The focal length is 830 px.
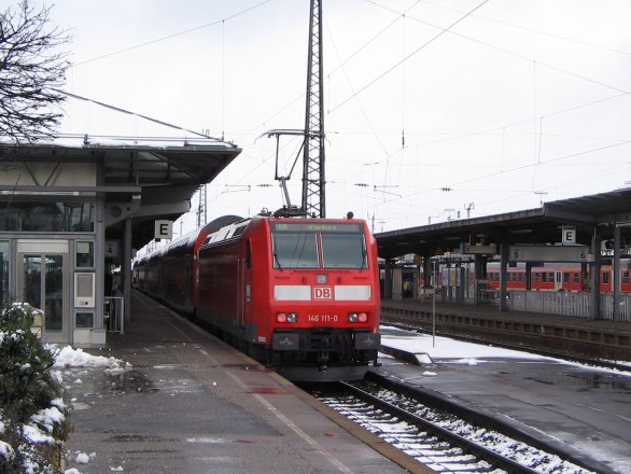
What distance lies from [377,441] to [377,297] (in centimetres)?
591

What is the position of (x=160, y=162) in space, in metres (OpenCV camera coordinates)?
(-3.50, -1.69, 18.74)

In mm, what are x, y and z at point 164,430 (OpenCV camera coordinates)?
(-1663, 2125, 8993)

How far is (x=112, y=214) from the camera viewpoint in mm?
18751

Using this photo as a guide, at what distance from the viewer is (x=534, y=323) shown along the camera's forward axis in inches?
1031

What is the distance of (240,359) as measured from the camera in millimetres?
15620

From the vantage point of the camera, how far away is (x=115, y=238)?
28.5m

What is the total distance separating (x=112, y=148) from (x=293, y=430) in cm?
840

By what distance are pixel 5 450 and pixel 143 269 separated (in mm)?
47811

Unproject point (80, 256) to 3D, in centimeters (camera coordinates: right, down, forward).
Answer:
(-480, 41, 1678)

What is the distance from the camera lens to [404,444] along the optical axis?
10312mm

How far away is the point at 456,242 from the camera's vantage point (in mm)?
42037

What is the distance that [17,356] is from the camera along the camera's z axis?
6.76 metres

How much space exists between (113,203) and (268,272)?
18.9 feet

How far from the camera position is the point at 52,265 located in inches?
657

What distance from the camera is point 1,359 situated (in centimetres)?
662

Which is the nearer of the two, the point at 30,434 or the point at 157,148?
the point at 30,434

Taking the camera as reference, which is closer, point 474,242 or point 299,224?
point 299,224

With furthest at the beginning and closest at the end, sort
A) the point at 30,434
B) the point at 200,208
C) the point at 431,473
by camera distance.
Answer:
the point at 200,208, the point at 431,473, the point at 30,434

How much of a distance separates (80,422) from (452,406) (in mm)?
5580

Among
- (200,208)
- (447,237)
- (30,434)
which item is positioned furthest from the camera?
(200,208)

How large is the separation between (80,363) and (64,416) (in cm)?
708

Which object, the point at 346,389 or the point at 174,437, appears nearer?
the point at 174,437
